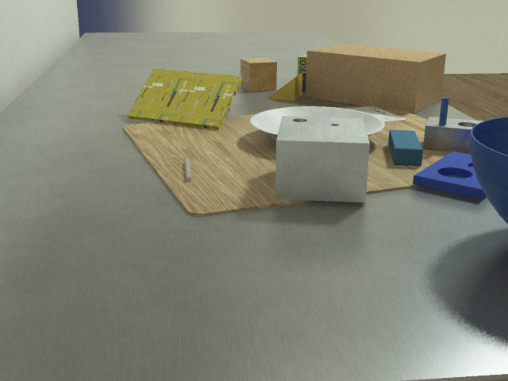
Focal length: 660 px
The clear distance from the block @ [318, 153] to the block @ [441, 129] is 12 cm.
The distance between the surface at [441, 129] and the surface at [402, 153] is 8 cm.
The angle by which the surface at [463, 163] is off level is 0°.
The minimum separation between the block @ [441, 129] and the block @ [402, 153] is 1 cm.
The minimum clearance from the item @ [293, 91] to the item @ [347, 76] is 1 cm.
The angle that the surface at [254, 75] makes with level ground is 90°.
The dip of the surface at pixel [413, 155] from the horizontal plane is 90°.
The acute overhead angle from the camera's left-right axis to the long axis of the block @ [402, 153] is 83°.
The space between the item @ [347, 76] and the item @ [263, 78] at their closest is 7 cm.
